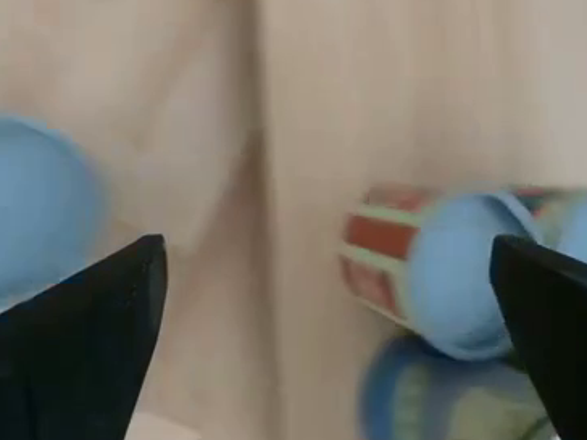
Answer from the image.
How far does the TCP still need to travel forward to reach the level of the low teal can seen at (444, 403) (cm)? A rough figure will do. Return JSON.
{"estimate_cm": 5}
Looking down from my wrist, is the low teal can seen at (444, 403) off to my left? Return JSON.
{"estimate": false}
